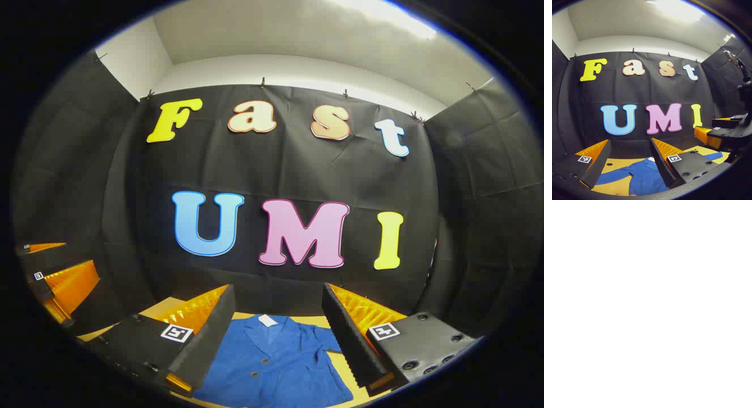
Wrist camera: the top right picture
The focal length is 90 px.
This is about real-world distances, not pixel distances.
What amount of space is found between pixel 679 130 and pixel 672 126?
7.5 cm

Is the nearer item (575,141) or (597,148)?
(597,148)

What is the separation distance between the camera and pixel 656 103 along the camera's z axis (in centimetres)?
76.7

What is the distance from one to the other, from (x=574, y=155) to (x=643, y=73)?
85.2 centimetres

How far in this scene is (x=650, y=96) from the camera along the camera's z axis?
2.574 ft

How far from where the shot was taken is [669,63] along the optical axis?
0.895 m

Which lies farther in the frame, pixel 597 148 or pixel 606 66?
pixel 606 66

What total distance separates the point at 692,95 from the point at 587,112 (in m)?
0.969

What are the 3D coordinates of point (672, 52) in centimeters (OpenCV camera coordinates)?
(30.8, -67.5, 97.5)

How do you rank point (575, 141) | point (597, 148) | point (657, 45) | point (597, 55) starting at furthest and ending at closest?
point (657, 45), point (597, 55), point (575, 141), point (597, 148)

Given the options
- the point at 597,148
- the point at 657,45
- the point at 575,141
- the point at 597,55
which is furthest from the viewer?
the point at 657,45

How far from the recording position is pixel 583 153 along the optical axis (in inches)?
2.47

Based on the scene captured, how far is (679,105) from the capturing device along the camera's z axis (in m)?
0.749

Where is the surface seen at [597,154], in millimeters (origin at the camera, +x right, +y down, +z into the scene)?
(-57, 73, 68)

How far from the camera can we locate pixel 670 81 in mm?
825

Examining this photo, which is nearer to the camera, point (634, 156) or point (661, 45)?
point (634, 156)

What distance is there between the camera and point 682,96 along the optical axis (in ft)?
2.528

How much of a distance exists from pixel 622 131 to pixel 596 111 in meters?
0.307

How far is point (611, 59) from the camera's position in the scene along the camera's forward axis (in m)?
0.754

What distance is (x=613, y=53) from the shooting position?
77.0cm

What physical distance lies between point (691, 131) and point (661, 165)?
0.738 m

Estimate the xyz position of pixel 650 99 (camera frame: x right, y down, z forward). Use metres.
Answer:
(-0.010, -0.007, 0.779)

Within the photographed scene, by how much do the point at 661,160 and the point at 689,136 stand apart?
0.747 meters
